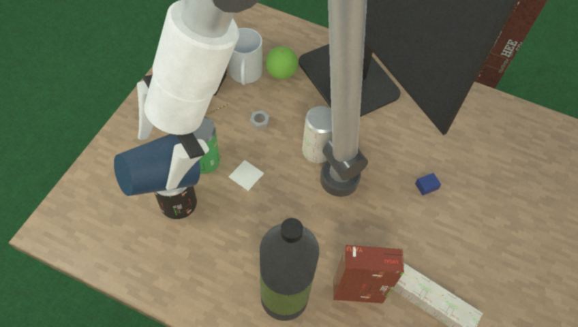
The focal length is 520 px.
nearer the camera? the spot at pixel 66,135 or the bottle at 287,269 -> the bottle at 287,269
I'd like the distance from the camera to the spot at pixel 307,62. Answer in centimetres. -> 124.5 centimeters
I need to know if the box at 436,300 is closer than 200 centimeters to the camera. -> yes
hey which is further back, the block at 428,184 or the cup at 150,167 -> the block
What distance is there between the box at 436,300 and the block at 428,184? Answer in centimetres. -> 24.7 centimeters
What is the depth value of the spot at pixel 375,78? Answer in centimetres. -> 122.7 centimeters
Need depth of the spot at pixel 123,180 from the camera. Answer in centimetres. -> 67.4 centimeters
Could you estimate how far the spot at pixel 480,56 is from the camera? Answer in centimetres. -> 80.1 centimeters
